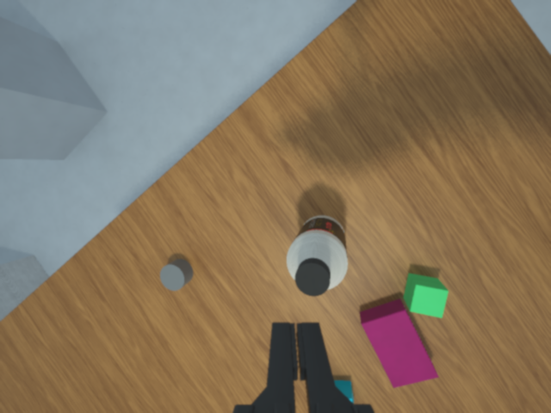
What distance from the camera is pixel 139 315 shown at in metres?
0.45

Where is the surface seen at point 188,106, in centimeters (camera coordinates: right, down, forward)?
(-42.3, -49.1, 128.1)

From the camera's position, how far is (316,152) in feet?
1.10

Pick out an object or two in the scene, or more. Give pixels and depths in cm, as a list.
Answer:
- cylinder (176, 274): 38.6 cm
- bottle (318, 255): 23.7 cm
- block (425, 295): 29.9 cm

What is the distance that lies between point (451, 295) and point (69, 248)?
6.454 feet

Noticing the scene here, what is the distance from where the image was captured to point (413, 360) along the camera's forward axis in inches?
12.57

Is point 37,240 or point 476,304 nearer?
point 476,304

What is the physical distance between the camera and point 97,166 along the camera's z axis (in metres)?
1.46

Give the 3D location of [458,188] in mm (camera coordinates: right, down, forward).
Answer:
(213, -21, 305)

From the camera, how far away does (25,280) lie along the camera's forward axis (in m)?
1.57

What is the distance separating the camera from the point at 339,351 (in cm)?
37.1

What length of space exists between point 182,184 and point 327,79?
9.65 inches

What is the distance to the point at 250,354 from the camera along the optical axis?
0.41 metres

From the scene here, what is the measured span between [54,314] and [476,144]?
28.63 inches

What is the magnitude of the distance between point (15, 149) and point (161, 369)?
1.40 metres

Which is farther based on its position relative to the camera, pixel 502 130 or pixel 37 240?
pixel 37 240

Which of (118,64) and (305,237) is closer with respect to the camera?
(305,237)

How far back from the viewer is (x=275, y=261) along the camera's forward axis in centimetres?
37.3
